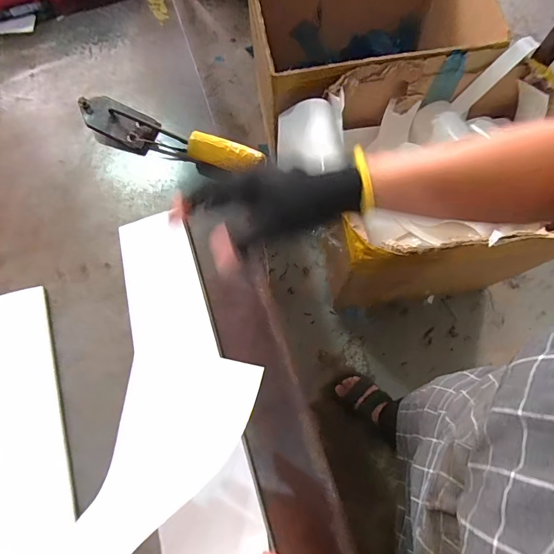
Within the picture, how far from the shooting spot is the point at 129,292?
495mm

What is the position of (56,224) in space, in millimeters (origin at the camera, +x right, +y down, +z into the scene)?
(-299, -72, 523)

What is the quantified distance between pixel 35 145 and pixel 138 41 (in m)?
0.221

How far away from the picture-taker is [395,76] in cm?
83.7

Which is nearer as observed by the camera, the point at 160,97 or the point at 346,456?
the point at 160,97

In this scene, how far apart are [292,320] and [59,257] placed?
0.825 m

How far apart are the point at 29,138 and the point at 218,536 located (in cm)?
58.5

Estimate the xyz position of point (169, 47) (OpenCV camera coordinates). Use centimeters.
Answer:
(-15.9, -33.9, 57.2)

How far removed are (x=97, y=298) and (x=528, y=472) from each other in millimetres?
469

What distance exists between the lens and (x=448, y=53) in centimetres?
82.4

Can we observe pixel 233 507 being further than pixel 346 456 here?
No

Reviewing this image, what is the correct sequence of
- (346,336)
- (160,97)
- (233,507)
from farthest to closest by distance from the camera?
(346,336) → (160,97) → (233,507)

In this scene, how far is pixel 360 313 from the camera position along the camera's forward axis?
1249 mm

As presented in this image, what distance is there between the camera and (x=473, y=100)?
92.3 centimetres

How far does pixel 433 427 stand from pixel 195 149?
0.490m

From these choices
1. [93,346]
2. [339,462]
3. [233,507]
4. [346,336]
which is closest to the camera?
[233,507]

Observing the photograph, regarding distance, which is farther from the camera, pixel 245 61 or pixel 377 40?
pixel 245 61

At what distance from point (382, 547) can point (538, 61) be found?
1.241 metres

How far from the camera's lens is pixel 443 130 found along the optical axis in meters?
0.962

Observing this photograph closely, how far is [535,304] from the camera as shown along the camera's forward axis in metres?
1.230

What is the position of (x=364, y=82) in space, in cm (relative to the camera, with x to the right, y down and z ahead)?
(19.2, -42.6, 84.6)

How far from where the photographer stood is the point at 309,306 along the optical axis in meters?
1.250

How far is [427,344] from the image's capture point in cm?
121.5
